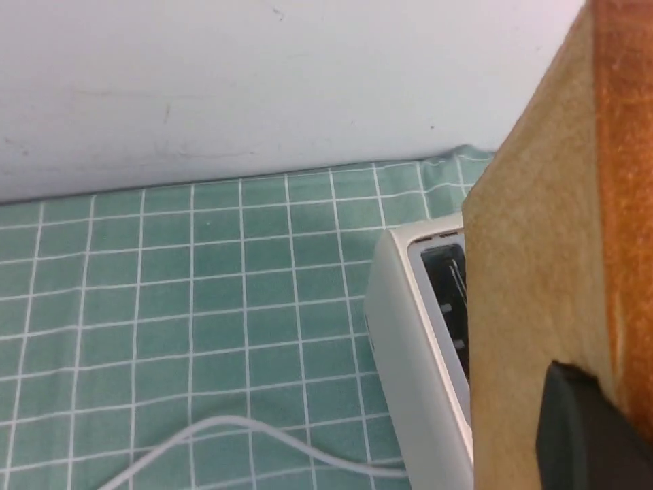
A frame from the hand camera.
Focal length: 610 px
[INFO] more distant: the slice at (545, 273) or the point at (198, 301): The point at (198, 301).
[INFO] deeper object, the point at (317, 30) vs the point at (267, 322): The point at (267, 322).
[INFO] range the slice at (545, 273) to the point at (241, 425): 42.7 centimeters.
